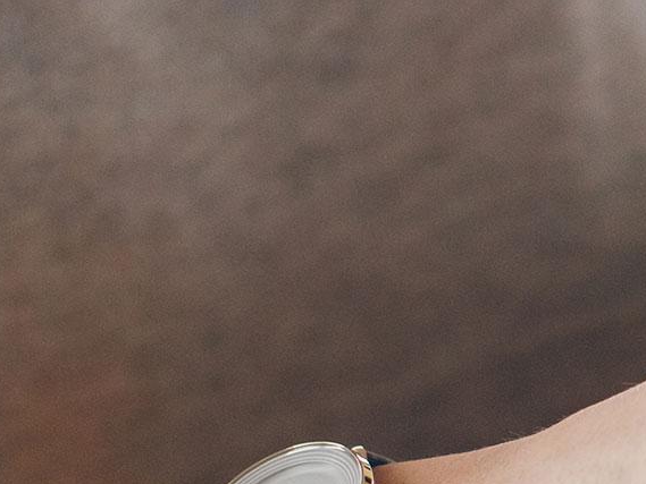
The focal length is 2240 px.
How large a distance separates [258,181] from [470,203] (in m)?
0.09

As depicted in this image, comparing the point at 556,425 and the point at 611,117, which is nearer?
the point at 556,425

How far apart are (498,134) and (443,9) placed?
0.05m

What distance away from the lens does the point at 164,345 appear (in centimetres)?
77

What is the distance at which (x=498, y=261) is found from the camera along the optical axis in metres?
0.82

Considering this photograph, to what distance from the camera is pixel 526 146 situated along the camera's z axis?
2.71 feet

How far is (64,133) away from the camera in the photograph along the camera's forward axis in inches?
29.1

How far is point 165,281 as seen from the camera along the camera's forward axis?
30.1 inches

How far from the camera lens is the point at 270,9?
30.2 inches

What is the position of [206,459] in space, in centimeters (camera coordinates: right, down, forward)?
(-4, 7, 79)

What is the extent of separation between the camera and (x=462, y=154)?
2.66ft

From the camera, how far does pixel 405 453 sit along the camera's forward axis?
0.77m

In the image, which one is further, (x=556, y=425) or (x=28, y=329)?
(x=28, y=329)

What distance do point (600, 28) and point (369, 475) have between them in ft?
1.24

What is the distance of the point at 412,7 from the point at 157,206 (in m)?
0.12

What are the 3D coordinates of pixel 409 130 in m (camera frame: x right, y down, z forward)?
(0.03, -0.04, 0.80)

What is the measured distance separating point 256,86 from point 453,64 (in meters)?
0.08

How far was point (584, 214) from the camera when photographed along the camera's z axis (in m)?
0.84

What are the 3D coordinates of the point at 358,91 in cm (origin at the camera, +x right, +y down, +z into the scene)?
(1, -5, 79)

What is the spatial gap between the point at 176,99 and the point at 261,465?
250 millimetres
